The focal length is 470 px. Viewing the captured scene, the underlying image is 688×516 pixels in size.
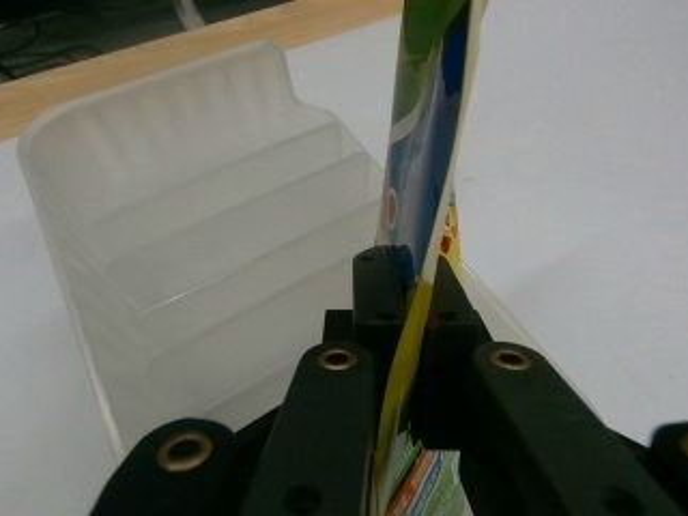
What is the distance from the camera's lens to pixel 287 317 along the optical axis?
0.213 metres

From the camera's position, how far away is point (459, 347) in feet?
0.259

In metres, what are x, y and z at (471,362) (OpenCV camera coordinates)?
(0.020, 0.016, 0.072)

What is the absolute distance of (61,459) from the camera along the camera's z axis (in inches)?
8.17

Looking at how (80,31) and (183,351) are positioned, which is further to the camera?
(80,31)

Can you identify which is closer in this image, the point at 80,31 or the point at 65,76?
the point at 65,76

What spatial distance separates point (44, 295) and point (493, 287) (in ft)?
0.804

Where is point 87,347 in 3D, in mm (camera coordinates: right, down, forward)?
(-80, 28, 145)

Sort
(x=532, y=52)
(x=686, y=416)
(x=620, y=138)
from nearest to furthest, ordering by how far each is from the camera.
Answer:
(x=686, y=416) → (x=620, y=138) → (x=532, y=52)

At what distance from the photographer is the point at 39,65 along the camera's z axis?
1359mm

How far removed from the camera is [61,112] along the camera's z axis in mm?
197

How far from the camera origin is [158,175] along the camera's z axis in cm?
23.6

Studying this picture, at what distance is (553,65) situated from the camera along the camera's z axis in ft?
1.184

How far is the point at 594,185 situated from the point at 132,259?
0.271m

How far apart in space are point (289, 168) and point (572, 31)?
31.0cm

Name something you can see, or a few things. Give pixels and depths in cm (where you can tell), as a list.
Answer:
- pouch [428, 162]
- ribbed rack [194, 226]: 20.4 cm

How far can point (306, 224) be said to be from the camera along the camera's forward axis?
0.731 ft

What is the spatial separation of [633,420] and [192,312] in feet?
0.685
